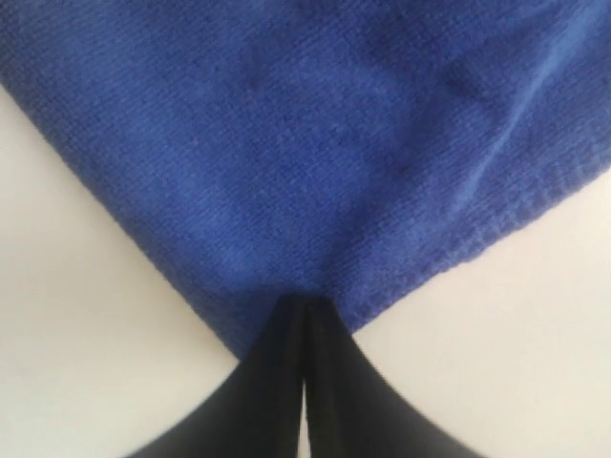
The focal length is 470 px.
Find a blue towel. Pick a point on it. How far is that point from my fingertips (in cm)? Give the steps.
Where the fingertips would meet: pixel (302, 332), depth: about 12.0 cm
Blue towel: pixel (314, 142), depth: about 10.9 cm
Ahead = object depth - fingertip depth = 10.9 - 12.0 = -1.1 cm
Right of the fingertips: about 0.3 cm
Down from the fingertips: about -4.7 cm
Distance = sqrt(ahead^2 + right^2 + down^2) = sqrt((-1.1)^2 + 0.3^2 + (-4.7)^2) = 4.8 cm
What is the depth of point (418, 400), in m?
0.131
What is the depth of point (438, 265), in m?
0.116
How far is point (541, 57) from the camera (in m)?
0.105
